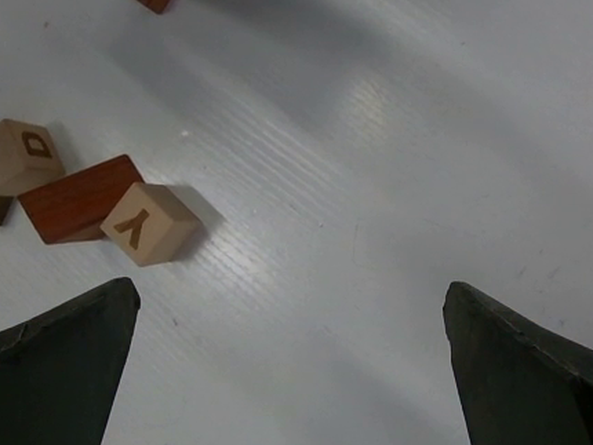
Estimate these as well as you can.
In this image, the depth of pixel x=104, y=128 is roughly 300 mm.
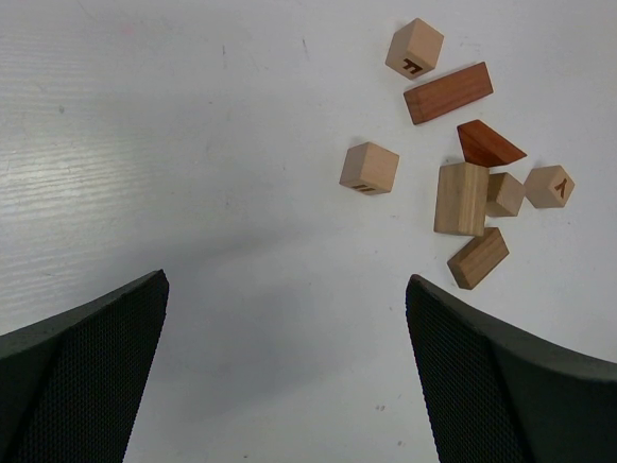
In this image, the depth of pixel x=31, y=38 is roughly 237 mm.
